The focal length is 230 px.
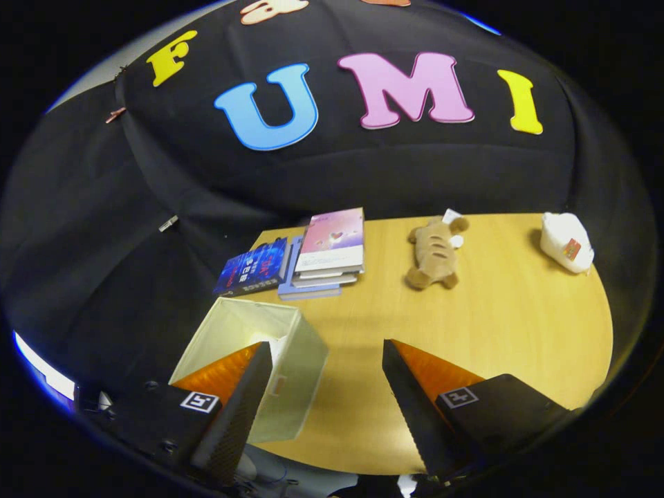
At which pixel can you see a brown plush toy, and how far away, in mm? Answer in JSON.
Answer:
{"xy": [435, 252], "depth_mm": 471}

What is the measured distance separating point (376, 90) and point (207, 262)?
1.089 metres

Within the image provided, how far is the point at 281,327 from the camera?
40.5cm

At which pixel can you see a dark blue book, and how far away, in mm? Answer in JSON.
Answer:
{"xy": [253, 268], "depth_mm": 632}

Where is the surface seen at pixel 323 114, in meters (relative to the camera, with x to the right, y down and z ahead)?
(-0.023, -0.453, 0.555)

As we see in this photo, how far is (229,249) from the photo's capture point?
1036 mm

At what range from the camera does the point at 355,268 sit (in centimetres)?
48.9

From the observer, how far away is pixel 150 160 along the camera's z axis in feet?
2.260

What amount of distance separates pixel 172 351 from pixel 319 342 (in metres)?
0.829

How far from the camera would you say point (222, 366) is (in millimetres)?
103

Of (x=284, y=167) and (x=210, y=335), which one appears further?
(x=284, y=167)

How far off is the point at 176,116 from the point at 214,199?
1.553ft

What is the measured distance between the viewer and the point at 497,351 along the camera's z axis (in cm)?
30.3

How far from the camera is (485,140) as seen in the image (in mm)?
501

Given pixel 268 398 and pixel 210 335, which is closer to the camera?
pixel 268 398

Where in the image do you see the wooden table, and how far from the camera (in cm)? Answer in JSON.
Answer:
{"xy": [502, 325], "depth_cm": 33.9}

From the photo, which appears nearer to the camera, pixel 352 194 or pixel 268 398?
pixel 268 398

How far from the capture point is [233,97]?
523 mm

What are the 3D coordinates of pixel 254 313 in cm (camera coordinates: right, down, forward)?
(-14.8, 14.0, 39.8)

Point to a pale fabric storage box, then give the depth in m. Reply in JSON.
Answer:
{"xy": [288, 346], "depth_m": 0.288}

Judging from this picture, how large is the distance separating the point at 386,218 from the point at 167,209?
96.1cm
